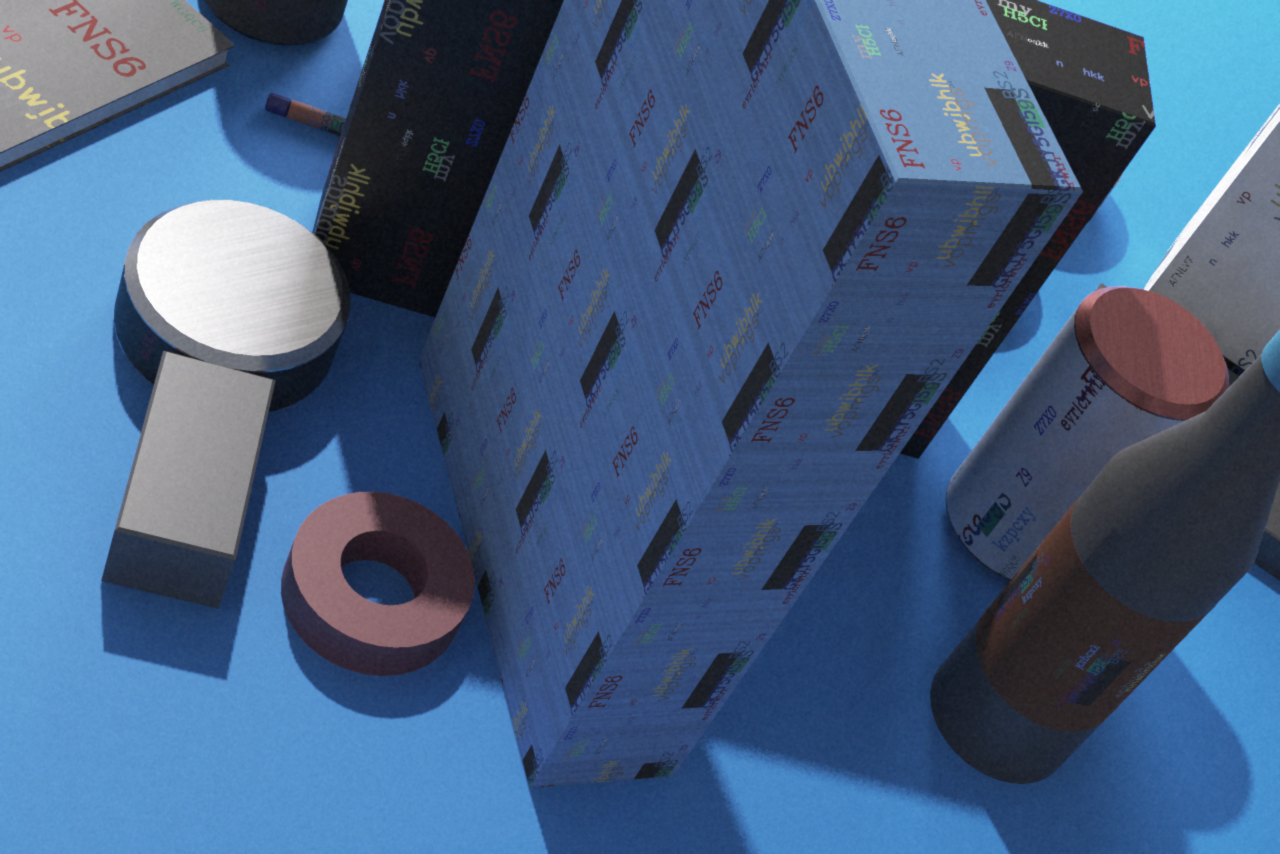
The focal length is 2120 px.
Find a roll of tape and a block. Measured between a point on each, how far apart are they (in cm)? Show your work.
Roll of tape: at (363, 621), depth ≈ 73.5 cm
Block: at (190, 481), depth ≈ 73.0 cm
Difference in the image plane ≈ 7.7 cm
Depth difference = 73.5 − 73.0 = 0.5 cm
Total distance = √(difference in the image plane² + depth difference²) = √(7.7² + 0.5²) = 7.7 cm
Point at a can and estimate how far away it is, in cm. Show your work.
Pixel: (1081, 418)
Opposite edges: (950, 522), (1191, 315)
Apparent size = √((1191 − 950)² + (522 − 315)²) = 318 px
Actual size ≈ 13.1 cm
Distance = focal length × actual size ÷ apparent size = 2120 × 13.1 ÷ 318 = 87.3 cm
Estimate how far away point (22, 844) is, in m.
0.66
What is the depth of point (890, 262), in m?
0.54
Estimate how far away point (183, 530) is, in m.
0.72
